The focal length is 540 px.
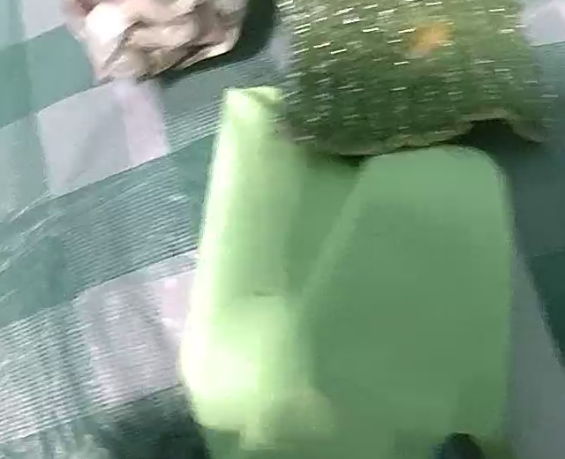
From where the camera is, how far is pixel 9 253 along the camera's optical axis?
0.445ft

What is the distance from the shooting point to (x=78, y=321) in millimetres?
130

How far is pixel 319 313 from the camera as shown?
119mm

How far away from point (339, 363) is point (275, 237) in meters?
0.033

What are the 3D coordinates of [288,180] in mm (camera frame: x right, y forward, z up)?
(1, 130, 12)

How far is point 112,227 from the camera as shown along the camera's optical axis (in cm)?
13.6

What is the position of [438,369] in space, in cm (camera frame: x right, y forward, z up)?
(3.4, 11.3, -3.1)

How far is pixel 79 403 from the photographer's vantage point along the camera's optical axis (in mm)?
124

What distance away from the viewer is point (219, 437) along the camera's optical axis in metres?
0.117

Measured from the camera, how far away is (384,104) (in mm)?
130

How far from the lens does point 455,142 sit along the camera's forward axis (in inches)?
5.46

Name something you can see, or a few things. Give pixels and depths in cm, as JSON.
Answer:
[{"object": "green scrubber", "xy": [398, 36], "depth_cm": 13.4}, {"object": "light green cloth", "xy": [345, 325], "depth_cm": 11.7}]

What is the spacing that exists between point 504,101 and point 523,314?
5.4 centimetres
